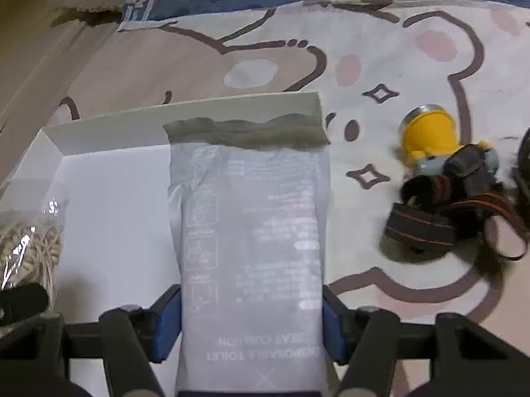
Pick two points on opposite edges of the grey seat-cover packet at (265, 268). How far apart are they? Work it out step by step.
True size: about 5.1 cm
Edge pixels: (179, 267), (323, 270)
Size in the image = sqrt((323 - 179)^2 + (270 - 267)^2) = 144 px
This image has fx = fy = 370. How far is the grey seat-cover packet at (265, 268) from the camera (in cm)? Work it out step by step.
Distance = focal length * true size / size in the image = 370 * 5.1 / 144 = 13.1 cm
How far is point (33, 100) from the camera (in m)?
0.54
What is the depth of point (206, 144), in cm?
15.6
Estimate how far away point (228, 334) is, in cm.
11.8
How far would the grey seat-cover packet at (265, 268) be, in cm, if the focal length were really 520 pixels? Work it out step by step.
Distance = focal length * true size / size in the image = 520 * 5.1 / 144 = 18.4 cm
